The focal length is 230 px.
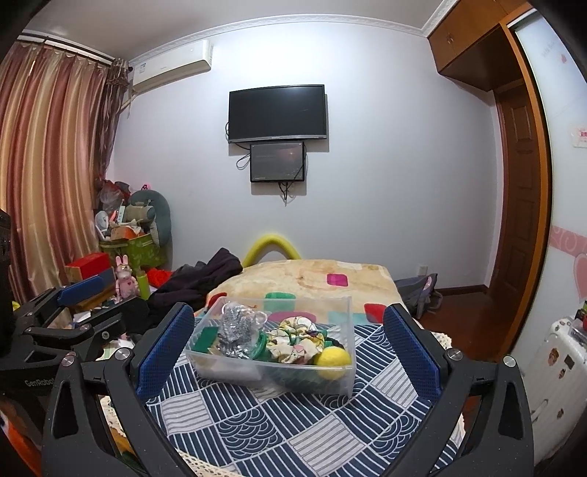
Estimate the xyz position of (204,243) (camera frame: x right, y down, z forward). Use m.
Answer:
(-0.689, -0.008, 1.818)

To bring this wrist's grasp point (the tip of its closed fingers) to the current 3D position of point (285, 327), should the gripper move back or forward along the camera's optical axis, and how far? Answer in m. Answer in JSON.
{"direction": "forward", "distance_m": 0.188}

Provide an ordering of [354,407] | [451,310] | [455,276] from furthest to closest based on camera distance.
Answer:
[455,276] > [451,310] > [354,407]

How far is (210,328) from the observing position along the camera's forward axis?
34.8cm

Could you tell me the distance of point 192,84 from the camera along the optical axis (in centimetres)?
148.9

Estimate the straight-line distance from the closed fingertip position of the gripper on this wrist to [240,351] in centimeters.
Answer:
21.5

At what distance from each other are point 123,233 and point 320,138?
1.59 meters

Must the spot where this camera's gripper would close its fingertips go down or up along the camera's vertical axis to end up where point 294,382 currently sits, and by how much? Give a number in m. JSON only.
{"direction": "down", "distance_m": 0.153}

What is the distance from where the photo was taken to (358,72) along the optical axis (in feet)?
4.40

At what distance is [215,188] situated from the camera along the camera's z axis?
169.8 centimetres

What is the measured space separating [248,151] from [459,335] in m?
2.09

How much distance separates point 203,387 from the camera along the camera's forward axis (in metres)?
0.29

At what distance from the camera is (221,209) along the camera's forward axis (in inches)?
68.33

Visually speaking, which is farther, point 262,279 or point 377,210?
point 377,210

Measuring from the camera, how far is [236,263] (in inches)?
40.49

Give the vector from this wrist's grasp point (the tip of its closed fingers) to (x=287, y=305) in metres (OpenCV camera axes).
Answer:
(-0.001, 0.077, 0.281)

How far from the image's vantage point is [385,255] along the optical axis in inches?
66.48

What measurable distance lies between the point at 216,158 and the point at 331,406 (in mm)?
1762

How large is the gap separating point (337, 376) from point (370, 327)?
18.0 cm

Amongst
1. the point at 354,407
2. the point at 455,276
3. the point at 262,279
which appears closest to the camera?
the point at 354,407

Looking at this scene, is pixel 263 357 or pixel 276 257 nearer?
pixel 263 357

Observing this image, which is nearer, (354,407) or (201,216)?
(354,407)

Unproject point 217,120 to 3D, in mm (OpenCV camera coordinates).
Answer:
(-556, -983, 1558)

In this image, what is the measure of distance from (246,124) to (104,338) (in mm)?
1693

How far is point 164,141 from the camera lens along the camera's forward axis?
1.64m

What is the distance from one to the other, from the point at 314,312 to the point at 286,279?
1.459 ft

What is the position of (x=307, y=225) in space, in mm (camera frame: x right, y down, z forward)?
(155, -139, 1695)
